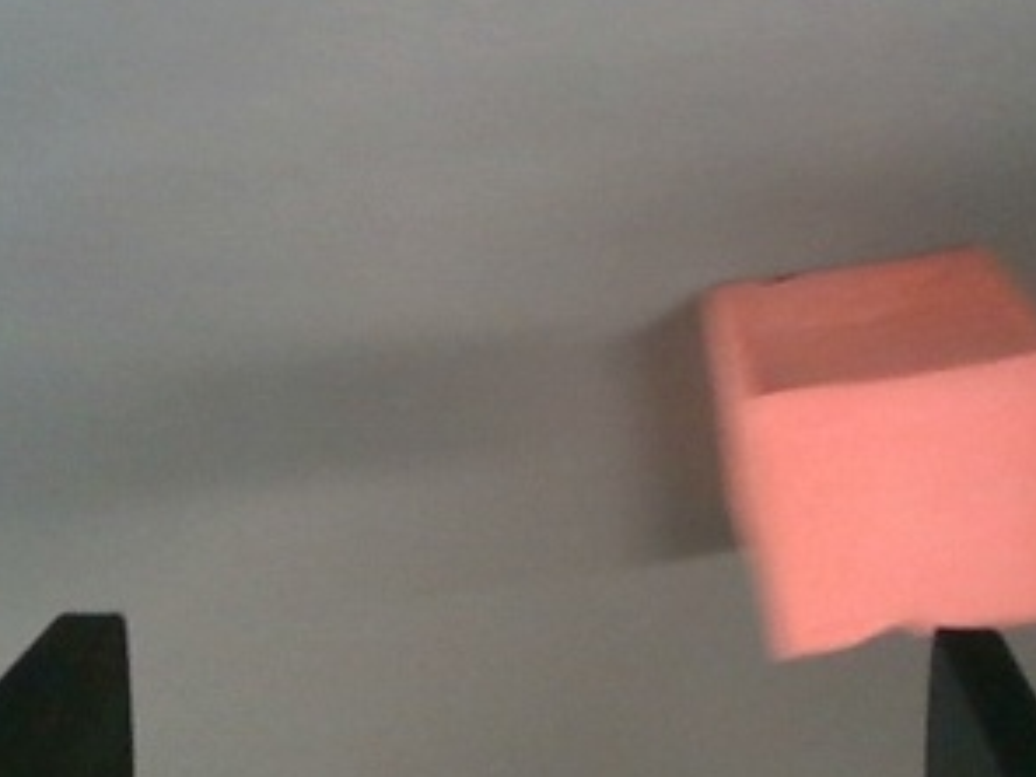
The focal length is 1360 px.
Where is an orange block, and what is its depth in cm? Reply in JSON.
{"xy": [890, 393], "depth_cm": 25.1}
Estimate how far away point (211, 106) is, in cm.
29.3
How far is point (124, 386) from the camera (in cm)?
31.0
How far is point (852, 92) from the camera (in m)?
0.297
